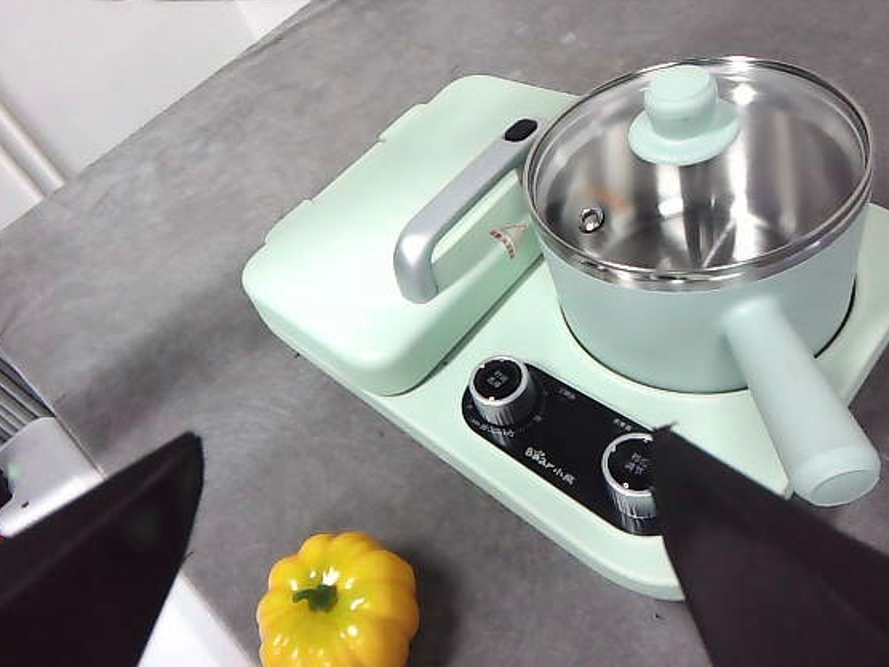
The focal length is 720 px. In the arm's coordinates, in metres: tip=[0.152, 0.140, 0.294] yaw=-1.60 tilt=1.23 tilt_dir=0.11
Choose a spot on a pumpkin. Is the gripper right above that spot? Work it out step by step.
Pumpkin: at (338, 600)
Going straight down, the gripper lands: below the picture
Offset right in the picture ≈ -0.127 m
Offset up in the picture ≈ 0.086 m
Picture right, in the arm's axes = (cos(yaw), sin(yaw)) = (cos(-1.60), sin(-1.60)) = (-0.029, -1.000)
Picture up, in the arm's axes = (-sin(yaw), cos(yaw)) = (1.000, -0.029)
Move = offset right × picture right + offset up × picture up = -0.127 × (-0.029, -1.000) + 0.086 × (1.000, -0.029) = (0.090, 0.125) m
Target = tip + move = (0.152, 0.140) + (0.090, 0.125) = (0.242, 0.265) m
Length of the move = √(0.090² + 0.125²) = 0.154 m
Lined up (within 0.02 m)? 0.154 ≥ 0.02, so no
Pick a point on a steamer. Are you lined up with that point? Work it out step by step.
Steamer: at (702, 307)
Going straight down, the gripper lands: below the picture
Offset right in the picture ≈ 0.074 m
Offset up in the picture ≈ 0.153 m
Picture right, in the arm's axes = (cos(yaw), sin(yaw)) = (cos(-1.60), sin(-1.60)) = (-0.029, -1.000)
Picture up, in the arm's axes = (-sin(yaw), cos(yaw)) = (1.000, -0.029)
Move = offset right × picture right + offset up × picture up = 0.074 × (-0.029, -1.000) + 0.153 × (1.000, -0.029) = (0.151, -0.078) m
Target = tip + move = (0.152, 0.140) + (0.151, -0.078) = (0.303, 0.062) m
Length of the move = √(0.151² + (-0.078)²) = 0.170 m
Lined up (within 0.02 m)? 0.170 ≥ 0.02, so no
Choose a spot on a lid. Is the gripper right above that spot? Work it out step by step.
Lid: at (694, 163)
Going straight down, the gripper lands: below the picture
Offset right in the picture ≈ 0.089 m
Offset up in the picture ≈ 0.214 m
Picture right, in the arm's axes = (cos(yaw), sin(yaw)) = (cos(-1.60), sin(-1.60)) = (-0.029, -1.000)
Picture up, in the arm's axes = (-sin(yaw), cos(yaw)) = (1.000, -0.029)
Move = offset right × picture right + offset up × picture up = 0.089 × (-0.029, -1.000) + 0.214 × (1.000, -0.029) = (0.211, -0.095) m
Target = tip + move = (0.152, 0.140) + (0.211, -0.095) = (0.363, 0.045) m
Length of the move = √(0.211² + (-0.095)²) = 0.231 m
Lined up (within 0.02 m)? 0.231 ≥ 0.02, so no
